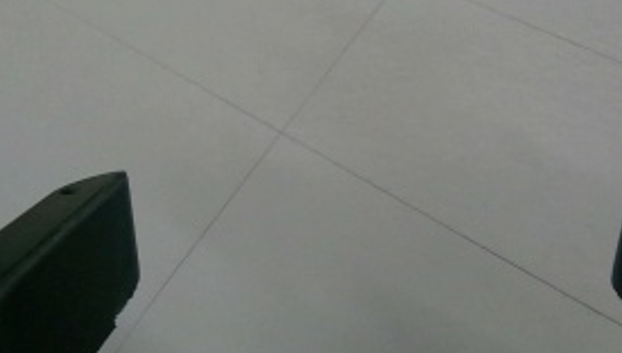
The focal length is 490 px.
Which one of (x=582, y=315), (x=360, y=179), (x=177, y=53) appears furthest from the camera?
(x=177, y=53)

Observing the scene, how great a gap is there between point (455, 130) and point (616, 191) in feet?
0.191

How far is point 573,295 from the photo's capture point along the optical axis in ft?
0.508

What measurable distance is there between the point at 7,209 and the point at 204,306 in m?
0.090

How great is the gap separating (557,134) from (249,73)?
122 millimetres

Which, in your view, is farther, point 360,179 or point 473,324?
point 360,179

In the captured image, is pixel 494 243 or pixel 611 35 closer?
pixel 494 243

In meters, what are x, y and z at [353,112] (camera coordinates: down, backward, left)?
(-0.025, -0.191, -0.017)

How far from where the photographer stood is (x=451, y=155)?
179 mm

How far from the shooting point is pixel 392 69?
0.644 feet

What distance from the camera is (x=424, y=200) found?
6.84 inches

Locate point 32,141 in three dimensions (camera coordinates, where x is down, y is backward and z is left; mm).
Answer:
(-15, -205, 114)

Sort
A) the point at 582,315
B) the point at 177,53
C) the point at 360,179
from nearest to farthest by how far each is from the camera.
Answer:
the point at 582,315, the point at 360,179, the point at 177,53

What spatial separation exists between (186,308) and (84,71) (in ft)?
0.381

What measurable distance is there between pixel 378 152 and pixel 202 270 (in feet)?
0.250

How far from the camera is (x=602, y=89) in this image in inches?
7.12

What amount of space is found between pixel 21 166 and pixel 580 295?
0.212 metres

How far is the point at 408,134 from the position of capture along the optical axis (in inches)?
7.25

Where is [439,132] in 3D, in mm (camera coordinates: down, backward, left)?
(-17, -183, -49)

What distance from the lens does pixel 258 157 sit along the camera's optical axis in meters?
0.189

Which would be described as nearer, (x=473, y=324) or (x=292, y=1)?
(x=473, y=324)

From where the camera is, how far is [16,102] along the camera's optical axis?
0.214 m

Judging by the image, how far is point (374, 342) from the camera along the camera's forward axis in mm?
158
